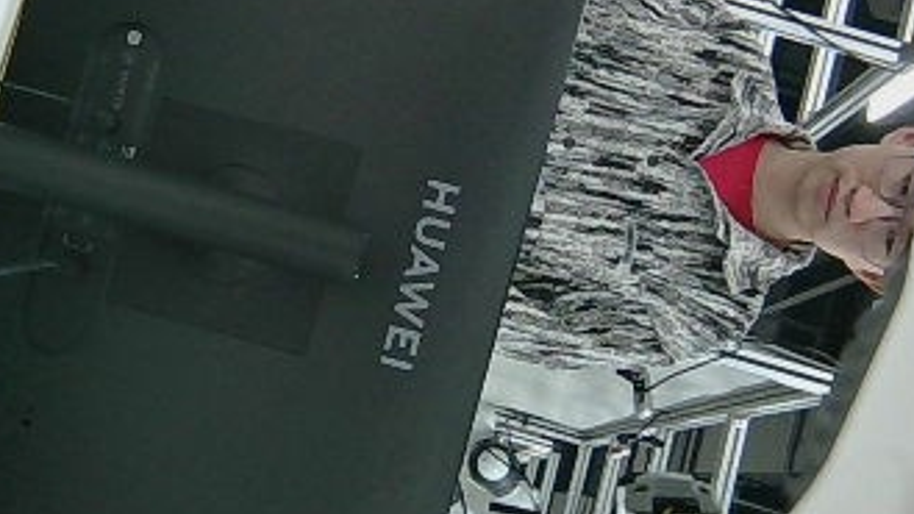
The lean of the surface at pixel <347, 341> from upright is 6 degrees.
